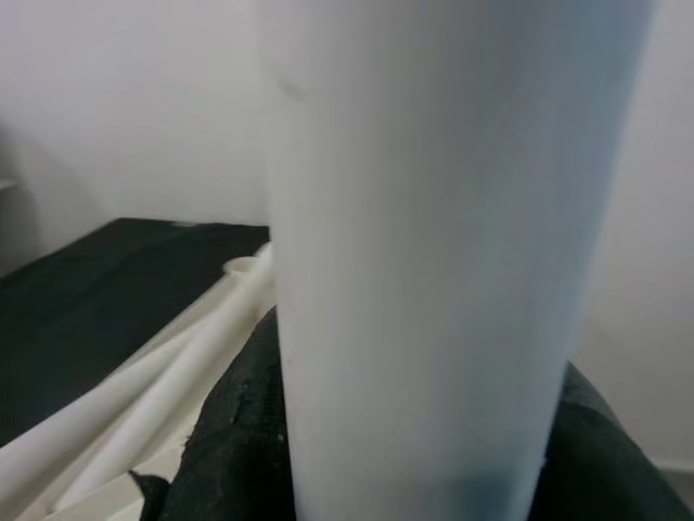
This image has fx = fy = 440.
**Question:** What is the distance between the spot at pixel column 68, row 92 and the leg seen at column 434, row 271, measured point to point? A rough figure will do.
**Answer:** 37 inches.

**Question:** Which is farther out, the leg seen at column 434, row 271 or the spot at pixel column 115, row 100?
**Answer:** The spot at pixel column 115, row 100.

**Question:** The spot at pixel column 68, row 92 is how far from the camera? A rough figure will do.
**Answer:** 31 inches.

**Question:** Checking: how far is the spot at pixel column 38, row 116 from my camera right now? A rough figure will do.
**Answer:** 32 inches.

